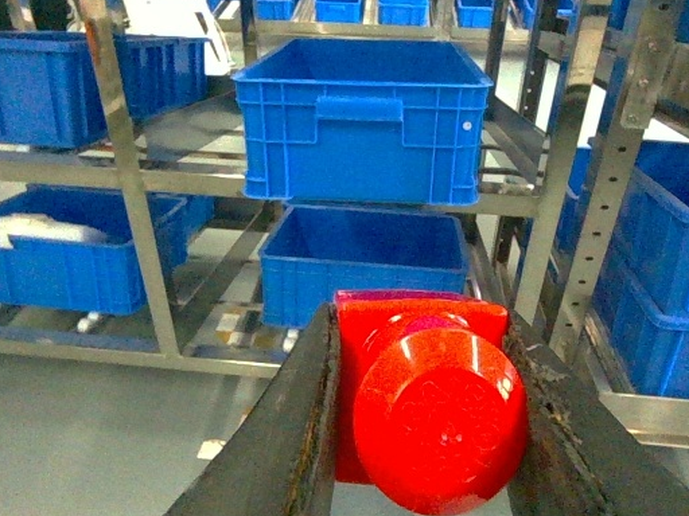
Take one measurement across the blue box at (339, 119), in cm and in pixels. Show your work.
Actual size ~ 29.7 cm
Endpoints: (244, 116), (481, 124)
Size in the image = sqrt((481 - 244)**2 + (124 - 116)**2) = 237 px
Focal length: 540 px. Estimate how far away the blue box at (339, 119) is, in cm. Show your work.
Depth = focal length * actual size / size in the image = 540 * 29.7 / 237 = 67.7 cm
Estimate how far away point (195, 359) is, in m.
1.066
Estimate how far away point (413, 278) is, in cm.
105.9
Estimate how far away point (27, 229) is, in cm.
113.1
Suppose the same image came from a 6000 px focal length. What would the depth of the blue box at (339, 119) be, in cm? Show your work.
Depth = focal length * actual size / size in the image = 6000 * 29.7 / 237 = 751.9 cm
